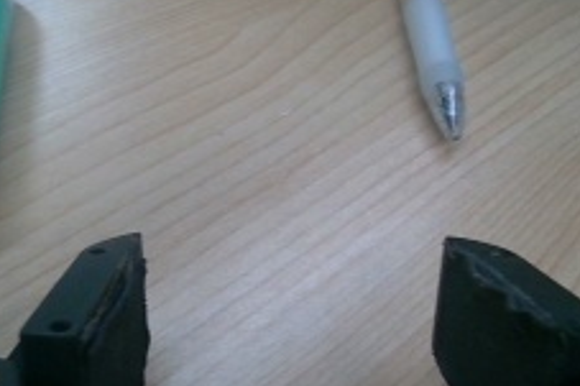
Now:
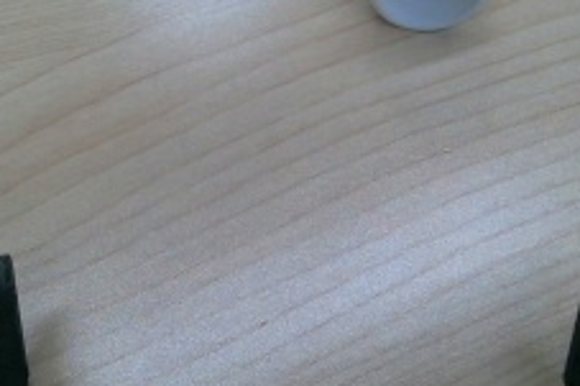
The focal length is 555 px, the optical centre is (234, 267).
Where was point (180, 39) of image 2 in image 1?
out of view
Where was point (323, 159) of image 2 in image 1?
out of view
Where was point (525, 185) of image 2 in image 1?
out of view
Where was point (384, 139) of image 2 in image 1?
out of view
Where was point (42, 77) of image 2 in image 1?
out of view
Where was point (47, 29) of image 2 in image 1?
out of view
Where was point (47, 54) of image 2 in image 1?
out of view
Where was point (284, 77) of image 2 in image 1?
out of view
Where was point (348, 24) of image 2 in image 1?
out of view
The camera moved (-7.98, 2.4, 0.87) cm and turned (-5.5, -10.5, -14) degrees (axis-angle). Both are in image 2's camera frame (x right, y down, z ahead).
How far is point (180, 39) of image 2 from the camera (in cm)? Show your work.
In image 1: out of view, so can't triangulate
Depth by eye ≈ 12.6 cm
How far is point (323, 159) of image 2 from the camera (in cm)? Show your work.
In image 1: out of view, so can't triangulate
Depth by eye ≈ 11.2 cm
